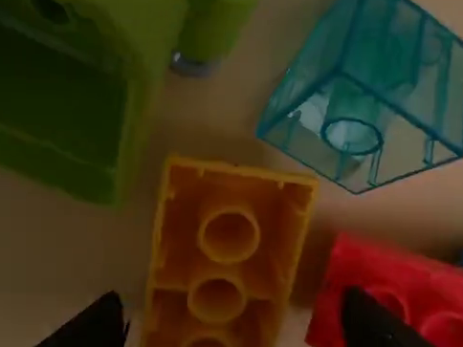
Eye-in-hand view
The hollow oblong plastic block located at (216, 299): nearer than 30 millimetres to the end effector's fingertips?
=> yes
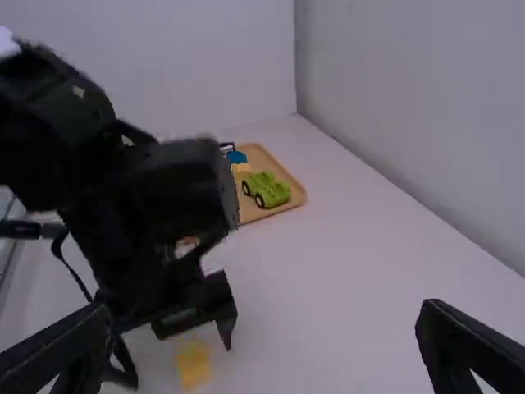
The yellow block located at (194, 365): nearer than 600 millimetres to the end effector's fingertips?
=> yes
